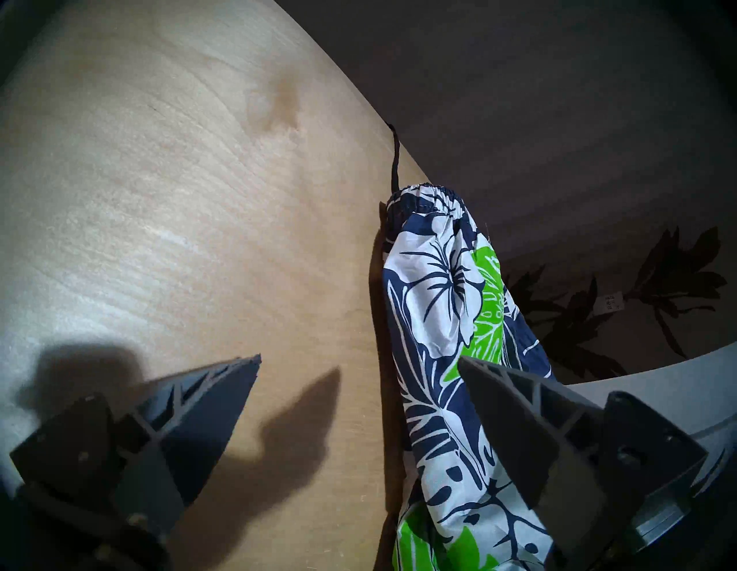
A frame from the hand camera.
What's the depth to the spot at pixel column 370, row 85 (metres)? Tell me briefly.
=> From the viewpoint of this photo, the spot at pixel column 370, row 85 is 0.789m away.
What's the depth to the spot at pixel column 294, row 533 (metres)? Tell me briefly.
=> From the viewpoint of this photo, the spot at pixel column 294, row 533 is 0.131m away.
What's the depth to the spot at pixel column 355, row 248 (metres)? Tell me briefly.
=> From the viewpoint of this photo, the spot at pixel column 355, row 248 is 0.238m away.
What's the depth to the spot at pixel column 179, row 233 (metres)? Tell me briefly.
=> From the viewpoint of this photo, the spot at pixel column 179, row 233 is 0.131m away.
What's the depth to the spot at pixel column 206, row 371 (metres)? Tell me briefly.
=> From the viewpoint of this photo, the spot at pixel column 206, row 371 is 0.087m away.
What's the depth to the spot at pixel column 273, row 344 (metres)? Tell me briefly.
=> From the viewpoint of this photo, the spot at pixel column 273, row 344 is 0.156m away.
